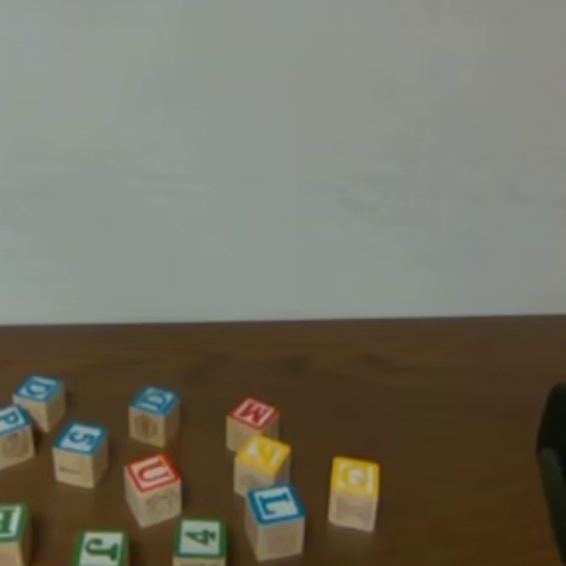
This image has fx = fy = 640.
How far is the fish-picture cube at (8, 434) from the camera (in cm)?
45.7
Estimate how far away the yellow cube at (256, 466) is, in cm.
44.2
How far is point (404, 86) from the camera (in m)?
0.590
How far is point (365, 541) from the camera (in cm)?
41.0
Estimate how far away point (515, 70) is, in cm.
58.9
